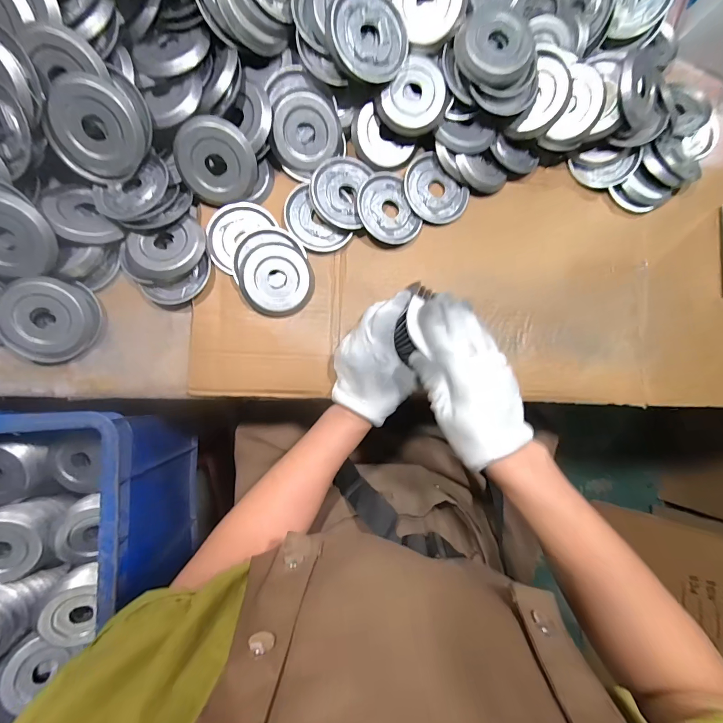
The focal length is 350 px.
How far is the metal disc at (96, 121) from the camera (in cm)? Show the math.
Opposite edges: (96, 76), (96, 183)
Real size ≈ 11.2 cm
Size in pixels = 183 − 76 = 107 px
Depth = focal length × real size ÷ size in pixels = 350 × 11.2 ÷ 107 = 36.6 cm
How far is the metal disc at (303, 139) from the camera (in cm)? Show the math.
Opposite edges: (307, 90), (307, 178)
Real size ≈ 10.3 cm
Size in pixels = 178 − 90 = 88 px
Depth = focal length × real size ÷ size in pixels = 350 × 10.3 ÷ 88 = 41.0 cm
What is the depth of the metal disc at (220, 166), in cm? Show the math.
Opposite edges: (214, 115), (214, 206)
Real size ≈ 10.1 cm
Size in pixels = 206 − 115 = 91 px
Depth = focal length × real size ÷ size in pixels = 350 × 10.1 ÷ 91 = 38.8 cm
